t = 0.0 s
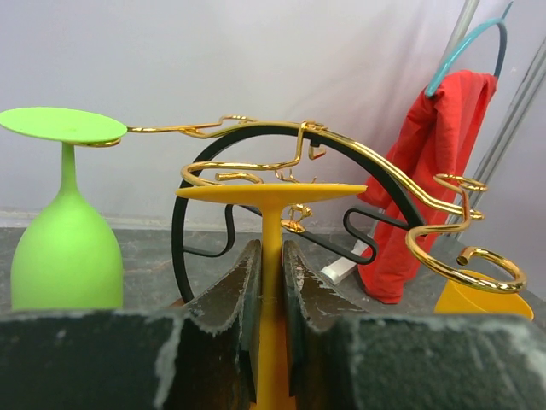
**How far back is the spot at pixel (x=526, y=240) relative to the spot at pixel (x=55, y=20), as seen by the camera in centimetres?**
37.7cm

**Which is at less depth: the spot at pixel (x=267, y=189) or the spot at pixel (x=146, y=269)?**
the spot at pixel (x=267, y=189)

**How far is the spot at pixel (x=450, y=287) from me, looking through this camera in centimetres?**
36.0cm

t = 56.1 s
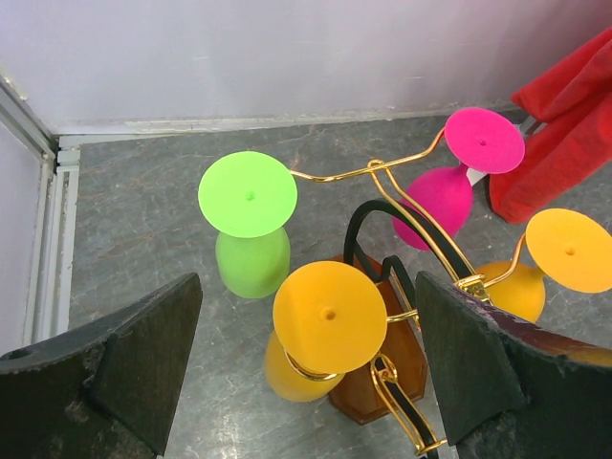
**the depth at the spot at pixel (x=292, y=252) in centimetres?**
55.1cm

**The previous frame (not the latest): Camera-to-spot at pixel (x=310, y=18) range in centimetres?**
53.3cm

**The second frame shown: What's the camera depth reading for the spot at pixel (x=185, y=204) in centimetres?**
56.6cm

